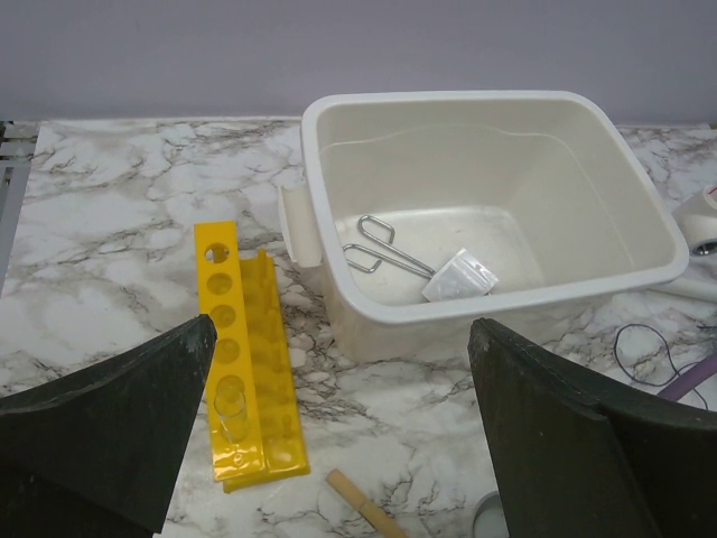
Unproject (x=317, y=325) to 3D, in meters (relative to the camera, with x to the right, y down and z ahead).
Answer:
(-0.049, 0.057, 0.487)

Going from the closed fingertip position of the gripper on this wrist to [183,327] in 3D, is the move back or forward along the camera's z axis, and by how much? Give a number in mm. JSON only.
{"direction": "back", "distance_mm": 18}

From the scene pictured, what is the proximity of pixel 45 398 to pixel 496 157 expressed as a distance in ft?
1.71

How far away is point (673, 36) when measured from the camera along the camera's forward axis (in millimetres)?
613

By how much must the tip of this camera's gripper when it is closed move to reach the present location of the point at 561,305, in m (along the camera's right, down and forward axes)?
(0.169, 0.006, 0.205)

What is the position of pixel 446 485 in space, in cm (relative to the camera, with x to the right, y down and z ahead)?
(8.4, 20.9, 43.0)

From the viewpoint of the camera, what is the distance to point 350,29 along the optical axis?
0.53m

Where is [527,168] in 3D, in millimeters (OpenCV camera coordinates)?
(205, -131, 541)

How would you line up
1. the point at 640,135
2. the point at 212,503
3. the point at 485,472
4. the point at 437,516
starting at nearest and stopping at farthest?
the point at 212,503, the point at 437,516, the point at 485,472, the point at 640,135

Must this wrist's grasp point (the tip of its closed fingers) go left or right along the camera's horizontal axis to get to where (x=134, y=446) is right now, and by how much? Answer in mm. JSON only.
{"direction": "left", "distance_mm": 45}

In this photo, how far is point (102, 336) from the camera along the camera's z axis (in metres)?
0.44

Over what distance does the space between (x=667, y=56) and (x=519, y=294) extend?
0.57 meters

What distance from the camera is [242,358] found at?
0.37 metres

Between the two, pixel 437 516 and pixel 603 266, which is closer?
pixel 437 516

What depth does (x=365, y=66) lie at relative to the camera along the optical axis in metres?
0.58

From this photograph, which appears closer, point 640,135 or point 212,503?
point 212,503

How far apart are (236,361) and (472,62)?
1.648ft

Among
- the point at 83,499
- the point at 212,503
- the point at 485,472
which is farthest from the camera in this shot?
the point at 485,472

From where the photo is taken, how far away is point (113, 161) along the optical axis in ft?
1.78

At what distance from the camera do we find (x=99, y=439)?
85 mm

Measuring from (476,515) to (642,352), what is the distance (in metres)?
0.30

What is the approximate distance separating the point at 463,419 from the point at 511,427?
0.38 m

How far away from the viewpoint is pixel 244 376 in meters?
0.36

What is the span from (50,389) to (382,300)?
43.4 cm

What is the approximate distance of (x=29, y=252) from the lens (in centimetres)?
47.0

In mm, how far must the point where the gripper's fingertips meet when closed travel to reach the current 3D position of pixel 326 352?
334
